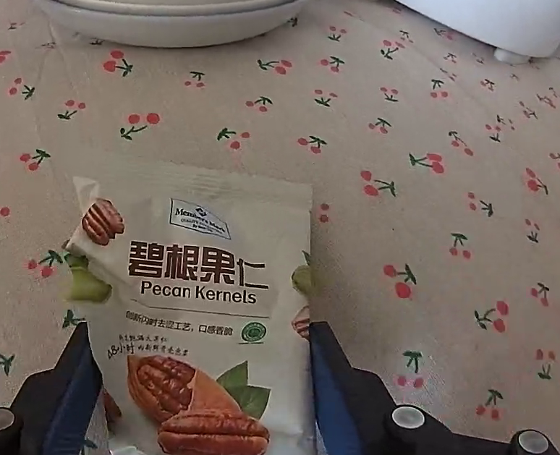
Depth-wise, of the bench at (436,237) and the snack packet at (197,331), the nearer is the snack packet.
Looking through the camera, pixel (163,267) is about 11.3 cm away.
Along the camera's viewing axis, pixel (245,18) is 18.7 cm out.
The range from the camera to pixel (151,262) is 11.3 cm.
